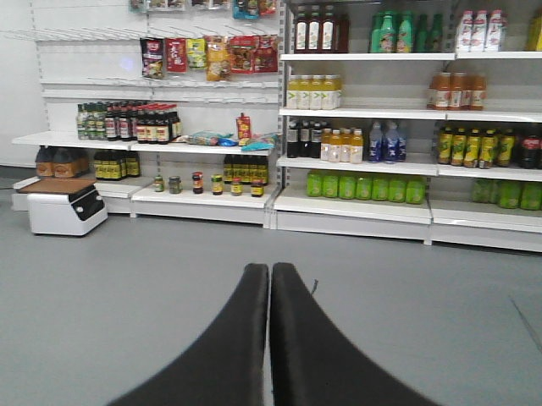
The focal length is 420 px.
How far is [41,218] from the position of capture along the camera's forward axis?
230.6 cm

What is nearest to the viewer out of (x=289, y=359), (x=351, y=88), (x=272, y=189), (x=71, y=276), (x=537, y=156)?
(x=289, y=359)

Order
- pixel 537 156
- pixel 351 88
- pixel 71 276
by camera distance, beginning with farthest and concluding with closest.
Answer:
pixel 351 88 → pixel 537 156 → pixel 71 276

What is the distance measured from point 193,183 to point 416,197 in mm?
1364

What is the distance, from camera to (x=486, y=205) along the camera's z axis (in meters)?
2.466

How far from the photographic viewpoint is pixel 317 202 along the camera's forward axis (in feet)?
8.312

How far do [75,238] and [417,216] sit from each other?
6.124ft

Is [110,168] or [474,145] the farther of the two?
[110,168]

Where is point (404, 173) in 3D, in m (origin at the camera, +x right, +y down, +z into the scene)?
(0.786, -0.100, 2.467)

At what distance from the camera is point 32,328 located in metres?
1.554

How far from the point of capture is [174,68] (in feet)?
8.483

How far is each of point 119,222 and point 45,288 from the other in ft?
2.729

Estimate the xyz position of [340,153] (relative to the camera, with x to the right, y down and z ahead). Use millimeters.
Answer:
(399, -212, 2374)

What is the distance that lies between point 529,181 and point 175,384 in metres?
2.663

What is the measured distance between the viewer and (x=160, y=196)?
2.681 m

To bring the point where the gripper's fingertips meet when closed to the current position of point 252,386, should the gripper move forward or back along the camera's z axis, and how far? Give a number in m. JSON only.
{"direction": "back", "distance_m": 0.057}

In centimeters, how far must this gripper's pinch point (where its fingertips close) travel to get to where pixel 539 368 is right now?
166.9

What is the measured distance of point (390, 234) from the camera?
2369mm

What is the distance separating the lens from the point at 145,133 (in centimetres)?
246.7

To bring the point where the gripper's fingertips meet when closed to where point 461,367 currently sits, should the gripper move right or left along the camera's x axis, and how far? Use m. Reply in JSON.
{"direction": "right", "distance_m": 0.641}

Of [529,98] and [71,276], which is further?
[529,98]

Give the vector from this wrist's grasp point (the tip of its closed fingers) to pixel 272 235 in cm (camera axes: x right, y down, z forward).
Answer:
(1.0, 23.3, 232.8)

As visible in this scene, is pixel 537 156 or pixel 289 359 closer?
pixel 289 359

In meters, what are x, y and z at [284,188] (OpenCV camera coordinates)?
(0.092, -0.017, 2.818)

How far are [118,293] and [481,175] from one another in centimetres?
189.2

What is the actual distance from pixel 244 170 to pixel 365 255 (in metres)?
0.987

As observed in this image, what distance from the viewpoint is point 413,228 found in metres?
2.325
